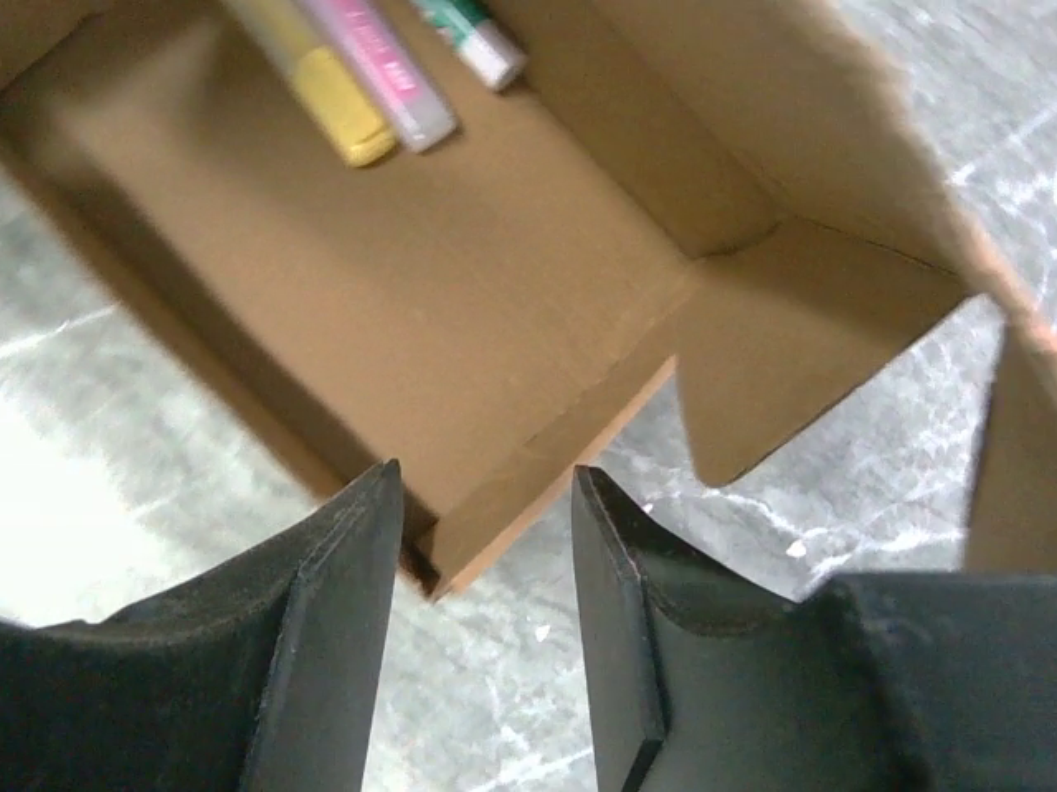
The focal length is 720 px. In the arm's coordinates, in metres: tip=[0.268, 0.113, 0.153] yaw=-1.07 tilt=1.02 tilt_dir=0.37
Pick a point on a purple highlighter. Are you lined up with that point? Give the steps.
Purple highlighter: pixel (377, 58)
Going straight down, the gripper lands at: (430, 486)
Error right in the picture ≈ -0.025 m
Error up in the picture ≈ 0.170 m
Picture right, in the arm's axes = (cos(yaw), sin(yaw)) = (cos(-1.07), sin(-1.07)) = (0.480, -0.877)
Picture up, in the arm's axes = (-sin(yaw), cos(yaw)) = (0.877, 0.480)
Move = error right × picture right + error up × picture up = -0.025 × (0.480, -0.877) + 0.170 × (0.877, 0.480) = (0.137, 0.104) m
Goal = tip + move = (0.268, 0.113) + (0.137, 0.104) = (0.405, 0.217) m
Distance to move = √(0.137² + 0.104²) = 0.172 m
Lined up (within 0.02 m)? 0.172 ≥ 0.02, so no
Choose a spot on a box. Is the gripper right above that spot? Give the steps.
Box: pixel (436, 309)
Going straight down, the gripper lands at: (430, 486)
Error right in the picture ≈ 0.001 m
Error up in the picture ≈ 0.072 m
Picture right, in the arm's axes = (cos(yaw), sin(yaw)) = (cos(-1.07), sin(-1.07)) = (0.480, -0.877)
Picture up, in the arm's axes = (-sin(yaw), cos(yaw)) = (0.877, 0.480)
Move = error right × picture right + error up × picture up = 0.001 × (0.480, -0.877) + 0.072 × (0.877, 0.480) = (0.064, 0.034) m
Goal = tip + move = (0.268, 0.113) + (0.064, 0.034) = (0.332, 0.147) m
Distance to move = √(0.064² + 0.034²) = 0.072 m
Lined up (within 0.02 m)? 0.072 ≥ 0.02, so no
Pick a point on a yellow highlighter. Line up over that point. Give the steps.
Yellow highlighter: pixel (314, 73)
Going straight down, the gripper lands at: (430, 486)
Error right in the picture ≈ -0.050 m
Error up in the picture ≈ 0.161 m
Picture right, in the arm's axes = (cos(yaw), sin(yaw)) = (cos(-1.07), sin(-1.07)) = (0.480, -0.877)
Picture up, in the arm's axes = (-sin(yaw), cos(yaw)) = (0.877, 0.480)
Move = error right × picture right + error up × picture up = -0.050 × (0.480, -0.877) + 0.161 × (0.877, 0.480) = (0.117, 0.121) m
Goal = tip + move = (0.268, 0.113) + (0.117, 0.121) = (0.385, 0.234) m
Distance to move = √(0.117² + 0.121²) = 0.168 m
Lined up already (within 0.02 m)? 0.168 ≥ 0.02, so no
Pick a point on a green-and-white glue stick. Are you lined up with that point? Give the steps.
Green-and-white glue stick: pixel (484, 48)
Going straight down, the gripper lands at: (430, 486)
Error right in the picture ≈ 0.017 m
Error up in the picture ≈ 0.180 m
Picture right, in the arm's axes = (cos(yaw), sin(yaw)) = (cos(-1.07), sin(-1.07)) = (0.480, -0.877)
Picture up, in the arm's axes = (-sin(yaw), cos(yaw)) = (0.877, 0.480)
Move = error right × picture right + error up × picture up = 0.017 × (0.480, -0.877) + 0.180 × (0.877, 0.480) = (0.166, 0.071) m
Goal = tip + move = (0.268, 0.113) + (0.166, 0.071) = (0.434, 0.184) m
Distance to move = √(0.166² + 0.071²) = 0.181 m
Lined up (within 0.02 m)? 0.181 ≥ 0.02, so no
